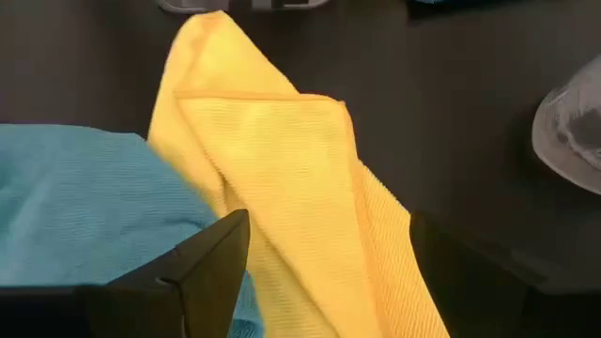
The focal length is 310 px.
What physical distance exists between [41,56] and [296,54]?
188 mm

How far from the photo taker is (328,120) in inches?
7.49

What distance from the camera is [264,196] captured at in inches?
6.86

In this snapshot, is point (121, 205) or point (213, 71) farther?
point (213, 71)

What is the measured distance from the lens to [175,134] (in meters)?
0.190

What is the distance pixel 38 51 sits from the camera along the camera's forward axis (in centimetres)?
22.4

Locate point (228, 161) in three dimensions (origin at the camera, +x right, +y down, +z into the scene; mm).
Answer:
(-43, -5, 181)

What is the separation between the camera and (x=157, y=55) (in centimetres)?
22.5

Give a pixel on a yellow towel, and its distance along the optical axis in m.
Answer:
[281, 178], 0.178 m

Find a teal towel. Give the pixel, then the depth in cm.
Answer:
[84, 196], 16.5 cm

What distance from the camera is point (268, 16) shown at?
240 mm

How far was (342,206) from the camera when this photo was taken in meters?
0.175

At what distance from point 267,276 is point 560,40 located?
0.931ft

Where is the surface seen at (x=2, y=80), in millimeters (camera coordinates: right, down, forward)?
(-212, -63, 215)

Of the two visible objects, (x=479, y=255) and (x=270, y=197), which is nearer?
(x=479, y=255)

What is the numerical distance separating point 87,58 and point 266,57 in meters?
0.132

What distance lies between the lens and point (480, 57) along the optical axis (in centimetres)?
23.1

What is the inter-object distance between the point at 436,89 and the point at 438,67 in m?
0.021

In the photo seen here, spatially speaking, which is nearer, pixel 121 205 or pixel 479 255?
pixel 479 255
